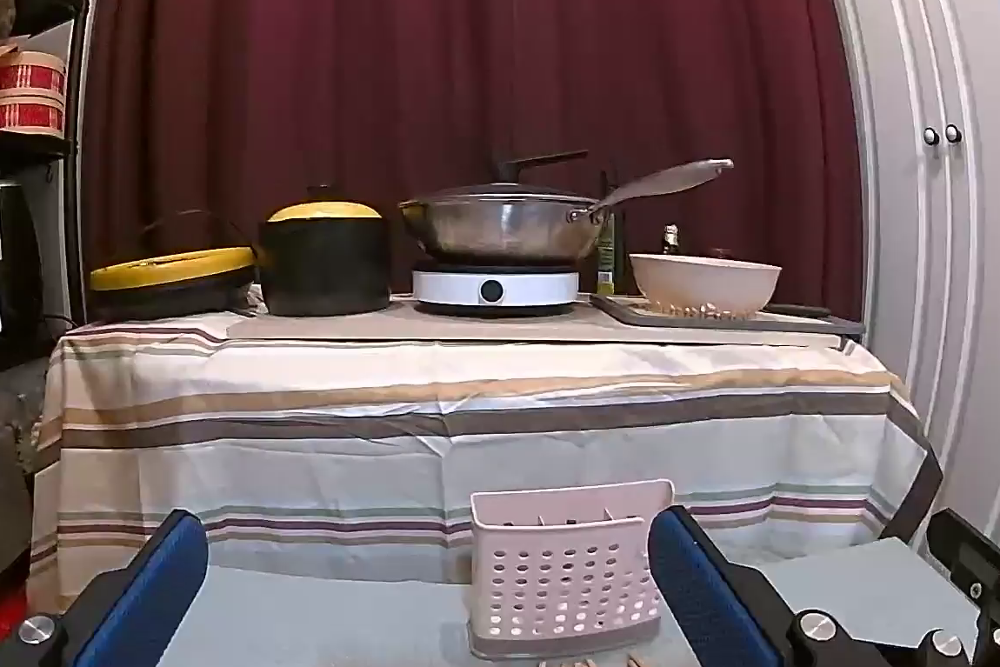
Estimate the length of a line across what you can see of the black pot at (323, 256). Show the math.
Real size ~ 20.2 cm
Edges: (259, 260), (388, 255)
Size in pixels = sqrt((388 - 259)**2 + (260 - 255)**2) = 129 px
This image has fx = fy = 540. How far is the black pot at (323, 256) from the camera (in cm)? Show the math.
Distance = focal length * real size / size in pixels = 540 * 20.2 / 129 = 84.6 cm
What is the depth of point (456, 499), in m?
0.633
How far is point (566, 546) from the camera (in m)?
0.402
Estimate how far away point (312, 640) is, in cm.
45.8
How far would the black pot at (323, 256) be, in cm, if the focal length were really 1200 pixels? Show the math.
Distance = focal length * real size / size in pixels = 1200 * 20.2 / 129 = 187.9 cm
